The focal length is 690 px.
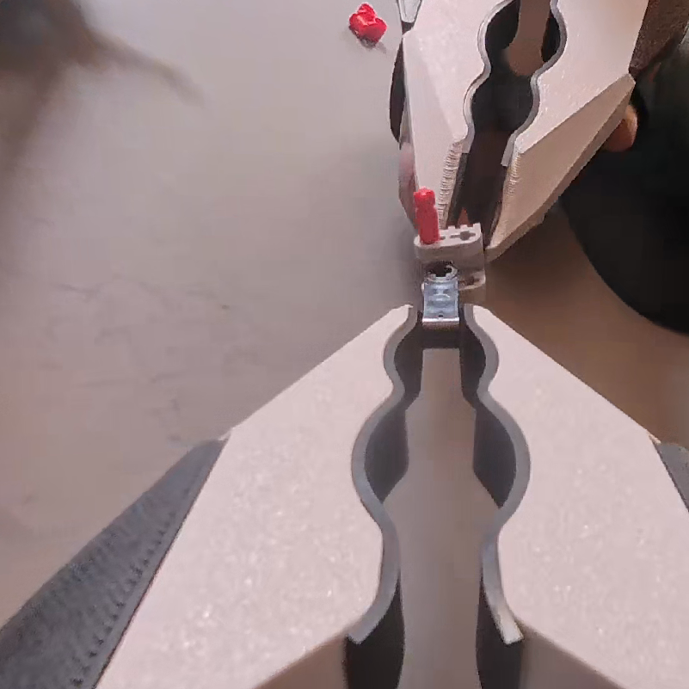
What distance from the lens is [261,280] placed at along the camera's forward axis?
20.8 centimetres

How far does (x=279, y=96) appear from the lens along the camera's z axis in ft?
0.86

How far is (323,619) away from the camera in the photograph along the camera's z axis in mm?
71

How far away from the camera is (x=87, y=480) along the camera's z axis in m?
0.15

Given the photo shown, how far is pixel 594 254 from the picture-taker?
326 mm

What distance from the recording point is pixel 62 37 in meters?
0.22

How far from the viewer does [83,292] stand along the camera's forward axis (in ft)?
0.58
